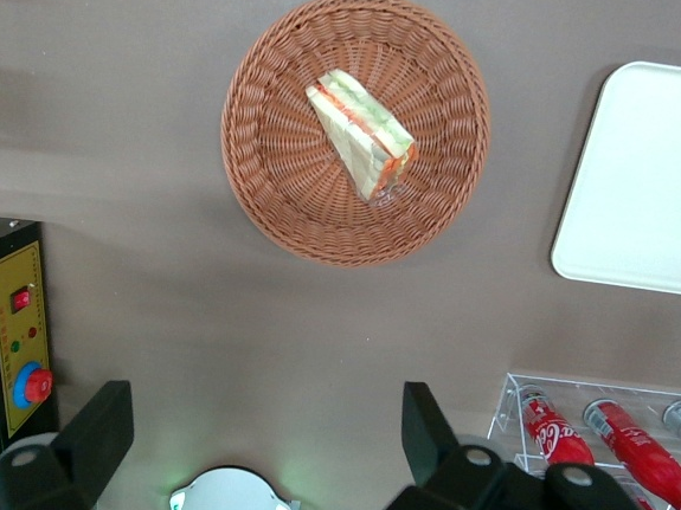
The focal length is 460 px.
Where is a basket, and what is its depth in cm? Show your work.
Pixel: (267, 188)
Endpoints: (222, 129), (488, 129)
Size in pixels = 488 - 222 = 266 px
True size ~ 29.0 cm
Distance = focal length * true size / size in pixels = 460 * 29.0 / 266 = 50.2 cm
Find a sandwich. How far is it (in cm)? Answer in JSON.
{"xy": [360, 134], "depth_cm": 45.1}
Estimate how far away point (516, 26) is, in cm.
51.4
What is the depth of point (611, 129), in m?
0.54
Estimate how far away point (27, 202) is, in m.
0.58
